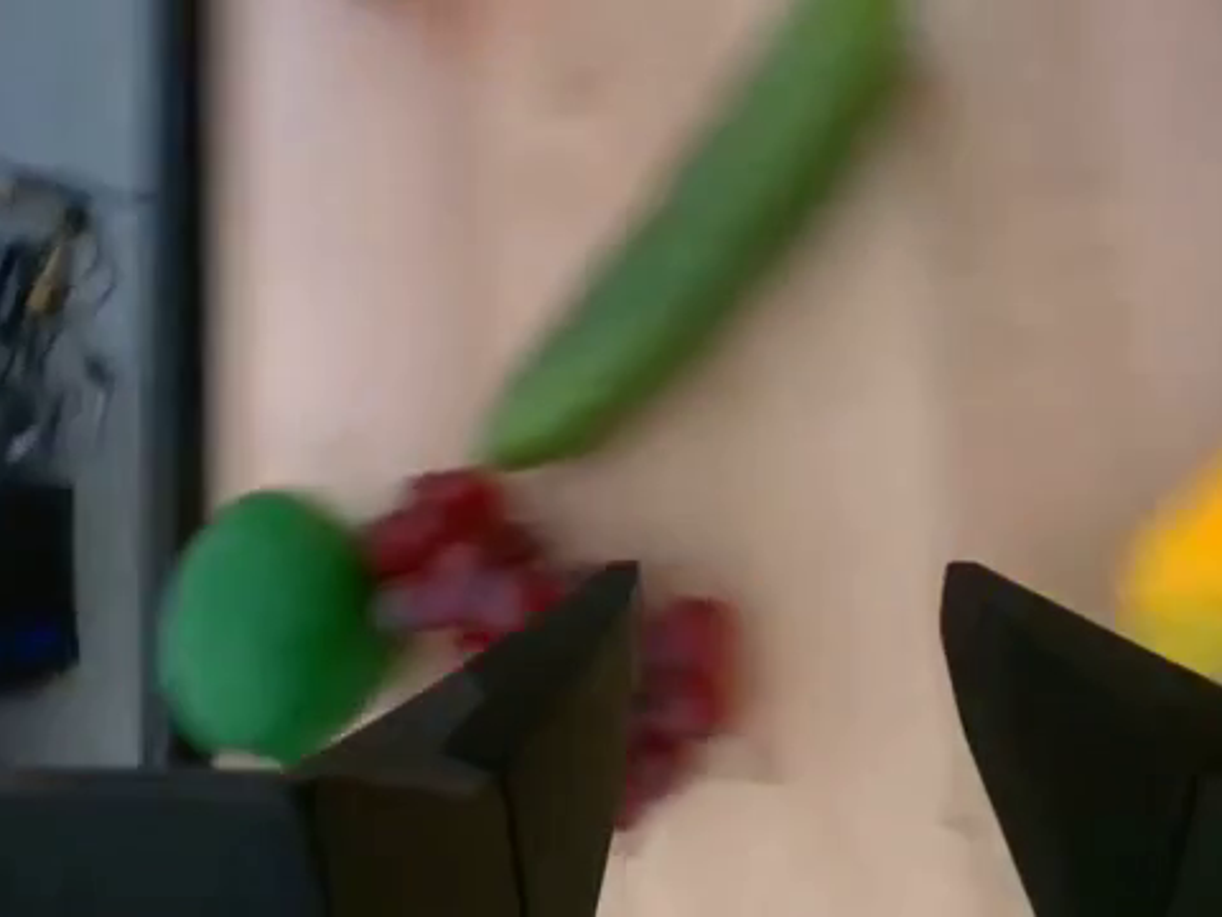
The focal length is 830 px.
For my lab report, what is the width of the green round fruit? 64 millimetres
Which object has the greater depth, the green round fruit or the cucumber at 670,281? the green round fruit
